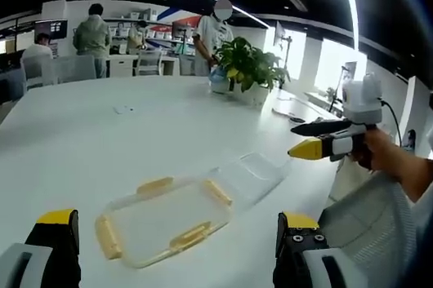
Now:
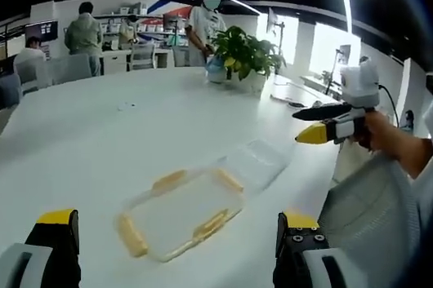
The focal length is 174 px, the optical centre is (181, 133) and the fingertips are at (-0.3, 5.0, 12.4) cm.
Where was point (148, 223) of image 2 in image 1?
[127, 227]
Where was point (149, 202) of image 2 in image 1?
[133, 206]
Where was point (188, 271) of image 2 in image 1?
[164, 280]
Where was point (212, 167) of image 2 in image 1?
[201, 177]
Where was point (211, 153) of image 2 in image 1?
[203, 163]
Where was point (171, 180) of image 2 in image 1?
[157, 186]
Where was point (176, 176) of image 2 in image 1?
[161, 183]
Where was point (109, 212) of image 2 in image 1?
[94, 212]
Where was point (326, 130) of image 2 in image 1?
[321, 145]
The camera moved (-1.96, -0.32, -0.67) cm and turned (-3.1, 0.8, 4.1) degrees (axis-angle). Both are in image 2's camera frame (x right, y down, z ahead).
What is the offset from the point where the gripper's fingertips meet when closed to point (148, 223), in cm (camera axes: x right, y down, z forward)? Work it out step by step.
Same point in image 1: (127, 227)
Lens distortion: too large to triangulate
Depth by eye ~ 21.5 cm
Right of the camera ~ -4.5 cm
Down from the camera ~ 12.6 cm
Offset = (right, down, depth) - fingertips = (-4.5, 12.6, 21.5) - (-0.3, 5.0, 12.4) = (-4.2, 7.6, 9.1) cm
If I closed now, would that point be between the fingertips? no
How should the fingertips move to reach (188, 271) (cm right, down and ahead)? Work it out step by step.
Same point in image 1: (164, 280)
Lens distortion: too large to triangulate
Depth by eye ~ 15.8 cm
Right of the camera ~ 0.8 cm
Down from the camera ~ 16.5 cm
Offset = (right, down, depth) - fingertips = (0.8, 16.5, 15.8) - (-0.3, 5.0, 12.4) = (1.1, 11.5, 3.4) cm
If I closed now, would that point be between the fingertips? no
